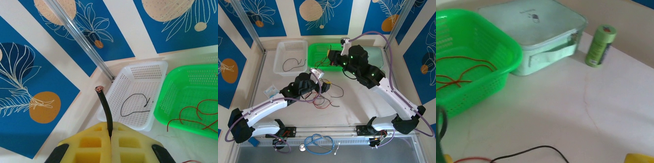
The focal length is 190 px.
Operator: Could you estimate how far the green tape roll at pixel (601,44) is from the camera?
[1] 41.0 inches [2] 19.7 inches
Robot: 2
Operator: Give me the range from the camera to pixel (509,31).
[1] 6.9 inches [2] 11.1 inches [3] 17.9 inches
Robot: 3
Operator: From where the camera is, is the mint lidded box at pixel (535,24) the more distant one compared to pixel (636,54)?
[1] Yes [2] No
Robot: 2
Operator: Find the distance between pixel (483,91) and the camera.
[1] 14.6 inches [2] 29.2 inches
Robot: 1
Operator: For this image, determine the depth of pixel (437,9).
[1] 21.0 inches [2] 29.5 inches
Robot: 1
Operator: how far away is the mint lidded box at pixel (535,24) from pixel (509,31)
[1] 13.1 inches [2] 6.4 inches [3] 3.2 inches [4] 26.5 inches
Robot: 3
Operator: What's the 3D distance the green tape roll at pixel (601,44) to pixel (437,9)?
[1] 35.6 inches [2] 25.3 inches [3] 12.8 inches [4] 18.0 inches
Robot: 4
